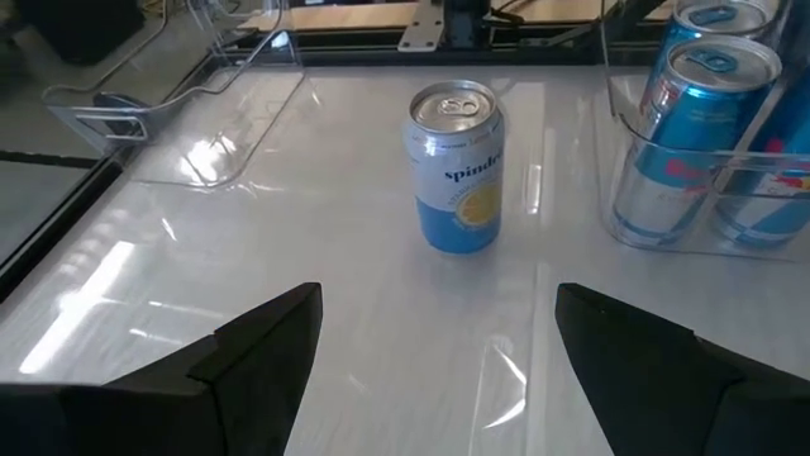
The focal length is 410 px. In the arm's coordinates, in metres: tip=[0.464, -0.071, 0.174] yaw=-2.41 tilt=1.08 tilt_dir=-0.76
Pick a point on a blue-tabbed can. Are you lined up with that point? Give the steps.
Blue-tabbed can: pixel (741, 23)
Where the gripper would land if lowered straight down: below the image
Gap right in the image ≈ 0.186 m
Gap up in the image ≈ 0.197 m
Image right, in the arm's axes = (cos(yaw), sin(yaw)) = (cos(-2.41), sin(-2.41)) = (-0.744, -0.668)
Image up, in the arm's axes = (-sin(yaw), cos(yaw)) = (0.668, -0.744)
Move = gap right * image right + gap up * image up = 0.186 * (-0.744, -0.668) + 0.197 * (0.668, -0.744) = (-0.007, -0.271) m
Goal = tip + move = (0.464, -0.071) + (-0.007, -0.271) = (0.457, -0.342) m
Length of the move = sqrt((-0.007)^2 + (-0.271)^2) = 0.271 m
Lined up (within 0.02 m)? 0.271 >= 0.02, so no
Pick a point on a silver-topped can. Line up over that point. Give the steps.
Silver-topped can: pixel (453, 124)
Where the gripper would land if lowered straight down: below the image
Gap right in the image ≈ 0.009 m
Gap up in the image ≈ 0.152 m
Image right, in the arm's axes = (cos(yaw), sin(yaw)) = (cos(-2.41), sin(-2.41)) = (-0.744, -0.668)
Image up, in the arm's axes = (-sin(yaw), cos(yaw)) = (0.668, -0.744)
Move = gap right * image right + gap up * image up = 0.009 * (-0.744, -0.668) + 0.152 * (0.668, -0.744) = (0.095, -0.119) m
Goal = tip + move = (0.464, -0.071) + (0.095, -0.119) = (0.559, -0.190) m
Length of the move = sqrt(0.095^2 + (-0.119)^2) = 0.152 m
Lined up before moving (within 0.02 m)? 0.152 >= 0.02, so no
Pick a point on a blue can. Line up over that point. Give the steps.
Blue can: pixel (724, 69)
Where the gripper would land if lowered straight down: below the image
Gap right in the image ≈ 0.155 m
Gap up in the image ≈ 0.150 m
Image right, in the arm's axes = (cos(yaw), sin(yaw)) = (cos(-2.41), sin(-2.41)) = (-0.744, -0.668)
Image up, in the arm's axes = (-sin(yaw), cos(yaw)) = (0.668, -0.744)
Move = gap right * image right + gap up * image up = 0.155 * (-0.744, -0.668) + 0.150 * (0.668, -0.744) = (-0.015, -0.215) m
Goal = tip + move = (0.464, -0.071) + (-0.015, -0.215) = (0.449, -0.286) m
Length of the move = sqrt((-0.015)^2 + (-0.215)^2) = 0.216 m
Lined up before moving (within 0.02 m)? 0.216 >= 0.02, so no
